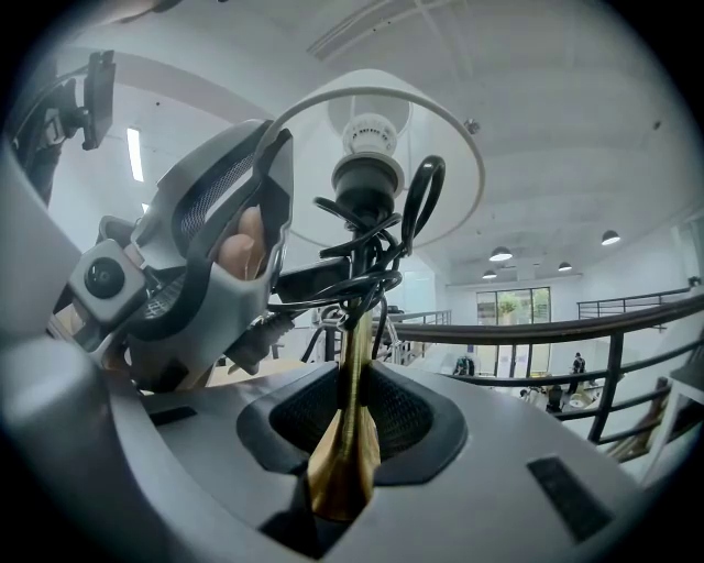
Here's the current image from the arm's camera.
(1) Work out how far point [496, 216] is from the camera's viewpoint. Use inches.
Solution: 123.5 in.
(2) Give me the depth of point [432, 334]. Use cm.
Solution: 68.7 cm.
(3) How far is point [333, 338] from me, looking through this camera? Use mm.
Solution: 1141 mm.
